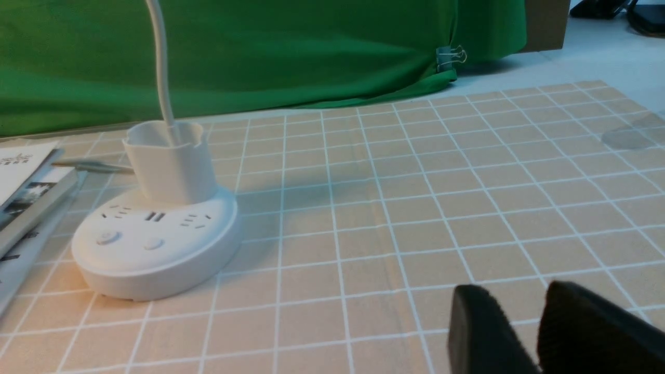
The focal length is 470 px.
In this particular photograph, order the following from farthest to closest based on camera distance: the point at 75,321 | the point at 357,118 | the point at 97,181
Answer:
the point at 357,118 → the point at 97,181 → the point at 75,321

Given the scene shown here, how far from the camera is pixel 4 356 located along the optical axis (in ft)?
1.039

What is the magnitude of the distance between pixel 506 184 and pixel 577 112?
0.171m

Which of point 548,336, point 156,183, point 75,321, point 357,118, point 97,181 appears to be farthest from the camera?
point 357,118

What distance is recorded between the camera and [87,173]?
51.5 cm

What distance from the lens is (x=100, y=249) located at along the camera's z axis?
35.8 centimetres

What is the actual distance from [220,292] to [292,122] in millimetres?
283

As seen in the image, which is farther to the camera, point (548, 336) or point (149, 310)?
point (149, 310)

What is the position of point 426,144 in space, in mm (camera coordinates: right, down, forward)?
(90, -55, 506)

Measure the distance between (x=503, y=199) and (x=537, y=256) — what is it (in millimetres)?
74

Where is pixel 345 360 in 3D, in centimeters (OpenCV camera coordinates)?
(0.2, 10.2, 29.4)

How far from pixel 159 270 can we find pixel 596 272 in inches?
12.24

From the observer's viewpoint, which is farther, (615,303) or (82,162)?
(82,162)

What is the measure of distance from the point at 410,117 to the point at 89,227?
1.165 feet

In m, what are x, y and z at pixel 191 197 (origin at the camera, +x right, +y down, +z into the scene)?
(-0.126, 0.002, 0.395)

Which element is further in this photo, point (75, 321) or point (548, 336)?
point (75, 321)

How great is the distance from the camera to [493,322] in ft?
0.301

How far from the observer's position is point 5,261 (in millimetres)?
397

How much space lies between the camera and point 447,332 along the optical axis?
0.305 m

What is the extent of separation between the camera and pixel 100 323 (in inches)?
13.21

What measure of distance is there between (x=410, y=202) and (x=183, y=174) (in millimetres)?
196

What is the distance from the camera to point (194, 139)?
1.286ft

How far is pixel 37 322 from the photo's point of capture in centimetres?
34.0
